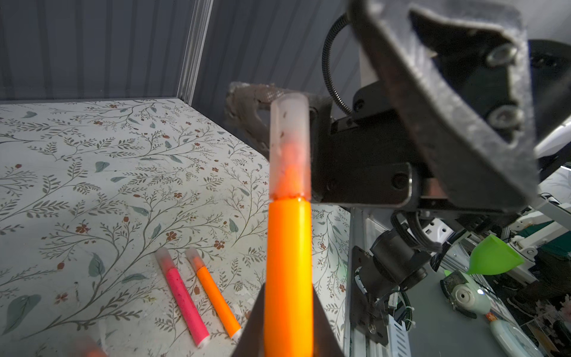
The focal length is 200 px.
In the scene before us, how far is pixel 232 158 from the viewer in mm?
578

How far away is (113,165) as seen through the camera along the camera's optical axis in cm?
36.9

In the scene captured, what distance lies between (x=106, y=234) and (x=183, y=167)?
7.86 inches

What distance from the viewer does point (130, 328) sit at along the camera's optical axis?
0.218 metres

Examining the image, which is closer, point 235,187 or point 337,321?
point 337,321

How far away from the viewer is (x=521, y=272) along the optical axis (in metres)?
0.881

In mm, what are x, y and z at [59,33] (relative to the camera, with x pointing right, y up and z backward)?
(-461, 275, -407)

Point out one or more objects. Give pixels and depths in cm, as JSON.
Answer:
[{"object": "orange pen", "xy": [288, 262], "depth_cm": 6.4}]

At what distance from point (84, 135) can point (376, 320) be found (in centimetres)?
64.3

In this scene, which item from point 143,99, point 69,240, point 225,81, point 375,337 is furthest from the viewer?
point 225,81

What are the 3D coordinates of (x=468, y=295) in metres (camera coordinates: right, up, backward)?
(0.466, -0.280, -0.511)

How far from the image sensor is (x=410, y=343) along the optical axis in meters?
0.372

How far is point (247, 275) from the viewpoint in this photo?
327mm

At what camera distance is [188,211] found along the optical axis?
0.368 meters

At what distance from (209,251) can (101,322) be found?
139 millimetres

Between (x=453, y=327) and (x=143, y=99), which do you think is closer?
(x=453, y=327)

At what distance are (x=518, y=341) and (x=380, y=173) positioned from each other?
0.722 m

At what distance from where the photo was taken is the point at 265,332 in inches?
2.46
